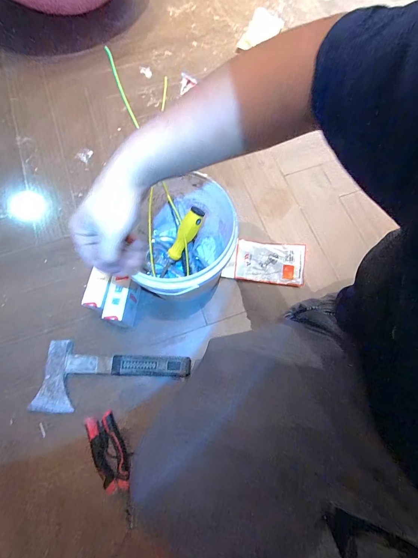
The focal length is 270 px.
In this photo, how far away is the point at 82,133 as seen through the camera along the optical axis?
0.76 m

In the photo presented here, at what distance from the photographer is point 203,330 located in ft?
1.96

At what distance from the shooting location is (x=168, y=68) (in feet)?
2.75

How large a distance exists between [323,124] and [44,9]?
108.8cm

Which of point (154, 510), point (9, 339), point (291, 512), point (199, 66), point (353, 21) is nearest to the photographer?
point (353, 21)

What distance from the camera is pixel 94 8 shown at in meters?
0.92

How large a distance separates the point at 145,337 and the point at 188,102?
446mm

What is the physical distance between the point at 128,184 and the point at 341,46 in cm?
24.1

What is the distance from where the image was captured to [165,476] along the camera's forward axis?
1.694ft

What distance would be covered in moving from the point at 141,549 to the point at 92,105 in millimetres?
1043

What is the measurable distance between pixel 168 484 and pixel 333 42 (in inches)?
26.99

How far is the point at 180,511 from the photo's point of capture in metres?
0.50

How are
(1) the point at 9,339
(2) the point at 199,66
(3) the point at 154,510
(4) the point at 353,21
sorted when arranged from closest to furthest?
(4) the point at 353,21 → (3) the point at 154,510 → (1) the point at 9,339 → (2) the point at 199,66

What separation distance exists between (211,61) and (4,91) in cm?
61.4

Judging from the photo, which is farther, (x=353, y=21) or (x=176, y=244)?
(x=176, y=244)

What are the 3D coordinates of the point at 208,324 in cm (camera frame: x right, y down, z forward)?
(-0.2, 9.8, 60.0)

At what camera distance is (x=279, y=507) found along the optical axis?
1.519 ft

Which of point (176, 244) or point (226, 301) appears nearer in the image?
point (176, 244)

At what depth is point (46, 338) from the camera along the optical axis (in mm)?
591

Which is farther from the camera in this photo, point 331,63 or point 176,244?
point 176,244

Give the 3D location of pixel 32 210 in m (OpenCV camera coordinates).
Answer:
(-0.439, -0.171, 0.683)

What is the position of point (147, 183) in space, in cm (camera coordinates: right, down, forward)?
(-6.9, -10.8, 30.9)

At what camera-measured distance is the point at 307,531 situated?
0.43 m
